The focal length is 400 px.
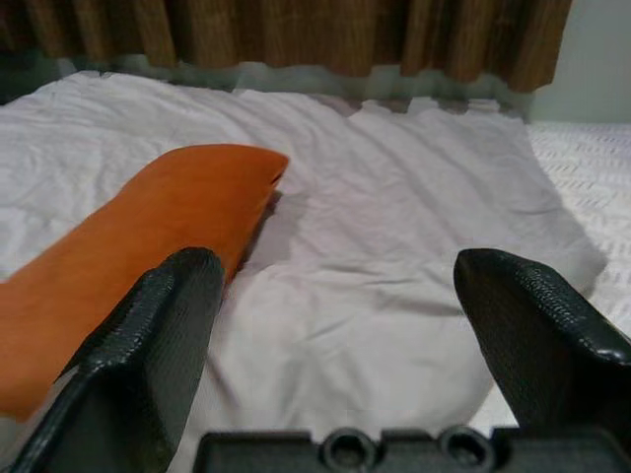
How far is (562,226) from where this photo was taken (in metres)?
0.619

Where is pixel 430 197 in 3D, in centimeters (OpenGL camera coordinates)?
(19.9, 6.3, -69.7)

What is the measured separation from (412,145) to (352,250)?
0.393 meters

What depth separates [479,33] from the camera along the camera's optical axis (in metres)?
0.893

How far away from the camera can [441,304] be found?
41.4 cm

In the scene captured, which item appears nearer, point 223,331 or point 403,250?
point 223,331

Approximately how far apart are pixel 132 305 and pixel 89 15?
1198 mm

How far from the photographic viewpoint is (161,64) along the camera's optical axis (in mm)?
1050

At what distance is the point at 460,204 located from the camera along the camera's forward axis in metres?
0.676

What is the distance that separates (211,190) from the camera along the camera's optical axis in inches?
19.31

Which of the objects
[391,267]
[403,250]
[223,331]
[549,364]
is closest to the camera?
[549,364]

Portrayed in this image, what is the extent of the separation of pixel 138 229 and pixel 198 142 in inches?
18.93

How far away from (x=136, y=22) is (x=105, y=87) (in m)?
0.190

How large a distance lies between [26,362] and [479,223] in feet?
1.943

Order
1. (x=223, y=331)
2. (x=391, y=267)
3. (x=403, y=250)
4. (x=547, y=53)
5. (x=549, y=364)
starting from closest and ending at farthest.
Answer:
(x=549, y=364) → (x=223, y=331) → (x=391, y=267) → (x=403, y=250) → (x=547, y=53)

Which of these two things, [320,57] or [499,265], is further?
[320,57]

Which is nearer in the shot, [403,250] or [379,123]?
[403,250]

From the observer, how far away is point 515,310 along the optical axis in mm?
77

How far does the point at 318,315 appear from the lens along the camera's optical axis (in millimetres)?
411

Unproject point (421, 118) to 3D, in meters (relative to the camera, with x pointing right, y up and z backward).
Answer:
(0.260, 0.284, -0.984)

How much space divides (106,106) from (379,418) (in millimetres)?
979

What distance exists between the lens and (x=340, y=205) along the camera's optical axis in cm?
68.1

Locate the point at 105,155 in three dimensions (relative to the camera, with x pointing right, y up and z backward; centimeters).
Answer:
(-41.6, 15.5, -78.5)
